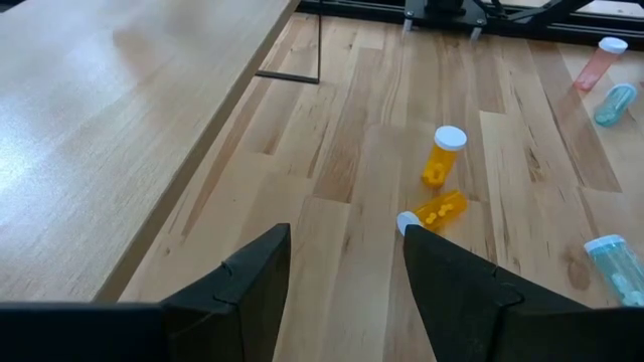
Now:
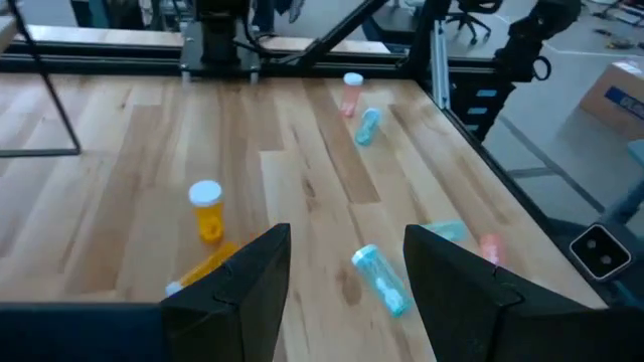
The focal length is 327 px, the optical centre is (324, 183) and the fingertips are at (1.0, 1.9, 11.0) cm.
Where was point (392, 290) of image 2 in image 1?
[638, 292]
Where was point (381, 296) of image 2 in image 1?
[618, 294]
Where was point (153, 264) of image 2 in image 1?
[380, 191]
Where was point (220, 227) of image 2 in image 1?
[443, 174]
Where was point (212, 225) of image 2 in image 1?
[436, 170]
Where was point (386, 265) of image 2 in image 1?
[635, 262]
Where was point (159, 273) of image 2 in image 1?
[385, 199]
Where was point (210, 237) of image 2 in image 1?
[433, 181]
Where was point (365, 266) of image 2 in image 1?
[603, 256]
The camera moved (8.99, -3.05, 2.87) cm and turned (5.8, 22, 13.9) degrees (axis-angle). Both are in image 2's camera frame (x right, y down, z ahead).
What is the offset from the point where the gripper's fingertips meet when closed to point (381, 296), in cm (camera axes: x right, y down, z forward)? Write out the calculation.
Same point in image 1: (618, 294)
Lens distortion: small
With the camera's turn undone = (618, 294) rotated by (-5.8, -22, -13.9) degrees = (464, 256)
Disparity in x = 464 - 381 = 83 px
Pixels from centre = 464 - 324 = 140 px
Depth = (focal length · move right - pixels from centre · move ahead) / disparity = (327 · 8.99 - 140 · 2.87) / 83 = (2939.73 - 401.8) / 83 = 2537.93 / 83 = 30.6 cm
Right of the camera = (x - centre x) · depth / focal length = (381 - 324) · 30.6 / 327 = 5.3 cm
Down from the camera = (y - centre y) · depth / focal length = (296 - 183) · 30.6 / 327 = 10.6 cm
Offset = (right, down, depth) - fingertips = (5.3, 10.6, 30.6) - (1.0, 1.9, 11.0) = (4.3, 8.7, 19.6) cm
Between the fingers? no
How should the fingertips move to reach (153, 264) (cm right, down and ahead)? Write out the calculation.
Same point in image 1: (380, 191)
Lens distortion: small
With the camera's turn undone = (380, 191) rotated by (-5.8, -22, -13.9) degrees = (258, 226)
Disparity in x = 258 - 153 = 105 px
Pixels from centre = 258 - 324 = -66 px
Depth = (focal length · move right - pixels from centre · move ahead) / disparity = (327 · 8.99 - (-66) · 2.87) / 105 = (2939.73 - (-189.42)) / 105 = 3129.15 / 105 = 29.8 cm
Right of the camera ≈ -15.7 cm
Down from the camera ≈ 7.5 cm
Offset = (right, down, depth) - fingertips = (-15.7, 7.5, 29.8) - (1.0, 1.9, 11.0) = (-16.7, 5.6, 18.8) cm
Between the fingers? no
